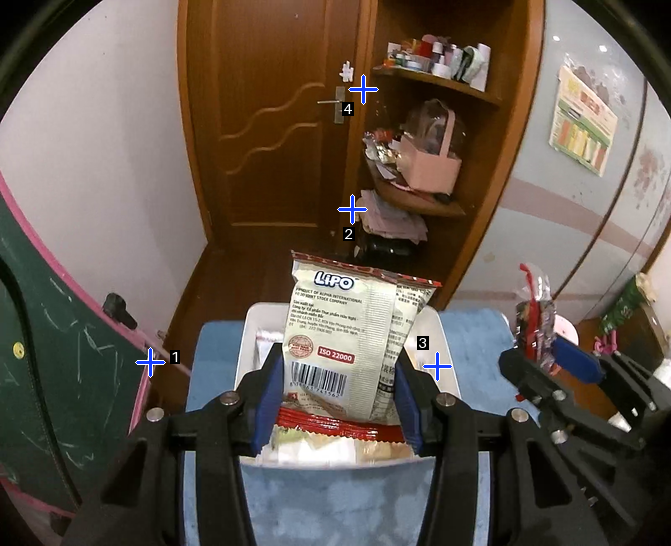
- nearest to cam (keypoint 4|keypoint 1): keypoint 1
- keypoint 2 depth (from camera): 1.421 meters
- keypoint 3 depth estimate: 0.388 meters
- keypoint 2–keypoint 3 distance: 1.174 meters
